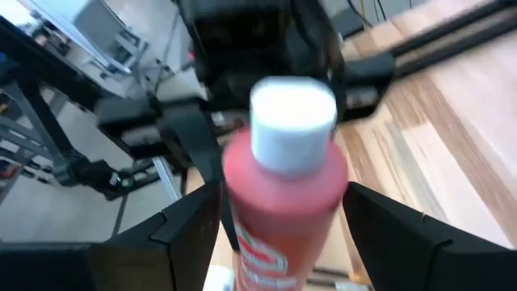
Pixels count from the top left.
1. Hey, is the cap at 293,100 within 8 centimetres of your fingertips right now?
Yes.
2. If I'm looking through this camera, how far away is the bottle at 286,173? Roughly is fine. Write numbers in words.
Nine centimetres.
